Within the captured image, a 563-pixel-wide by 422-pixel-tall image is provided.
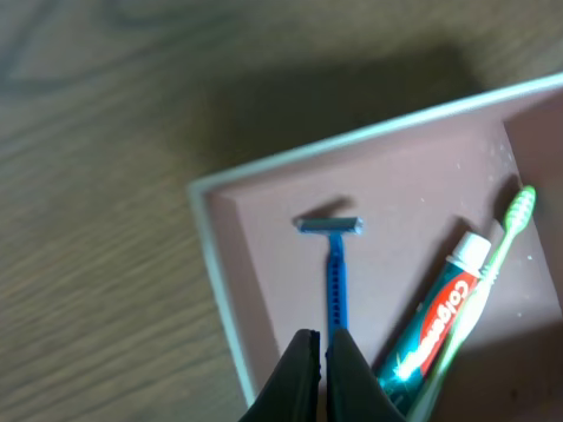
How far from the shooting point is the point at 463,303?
0.741ft

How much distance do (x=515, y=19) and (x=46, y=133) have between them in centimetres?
32.9

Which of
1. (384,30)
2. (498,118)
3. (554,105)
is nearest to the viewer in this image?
(554,105)

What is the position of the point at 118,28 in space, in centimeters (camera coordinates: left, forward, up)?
(11.1, 27.1, 12.5)

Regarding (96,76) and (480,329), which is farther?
(96,76)

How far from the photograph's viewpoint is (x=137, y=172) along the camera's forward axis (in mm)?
266

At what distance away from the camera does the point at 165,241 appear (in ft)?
0.86

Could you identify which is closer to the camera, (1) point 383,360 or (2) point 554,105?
(2) point 554,105

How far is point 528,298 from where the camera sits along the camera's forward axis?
238mm

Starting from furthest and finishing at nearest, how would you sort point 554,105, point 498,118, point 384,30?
point 384,30
point 498,118
point 554,105

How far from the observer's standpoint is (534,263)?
0.784 ft

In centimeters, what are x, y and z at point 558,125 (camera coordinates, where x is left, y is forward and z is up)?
(-14.5, 18.7, 4.5)

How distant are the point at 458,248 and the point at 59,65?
0.961ft

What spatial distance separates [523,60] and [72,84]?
1.010 feet

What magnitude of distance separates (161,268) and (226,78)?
13.5 cm

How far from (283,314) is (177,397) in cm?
9.0

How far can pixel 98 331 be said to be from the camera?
26.4 cm

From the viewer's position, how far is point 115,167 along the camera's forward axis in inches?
10.54

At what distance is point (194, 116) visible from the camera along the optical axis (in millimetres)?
264

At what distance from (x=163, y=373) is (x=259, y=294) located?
0.09 meters

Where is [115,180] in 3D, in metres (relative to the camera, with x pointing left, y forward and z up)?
(0.111, 0.267, 0.020)

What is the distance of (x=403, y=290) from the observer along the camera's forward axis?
0.806 ft

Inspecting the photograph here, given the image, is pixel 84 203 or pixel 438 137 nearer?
pixel 438 137
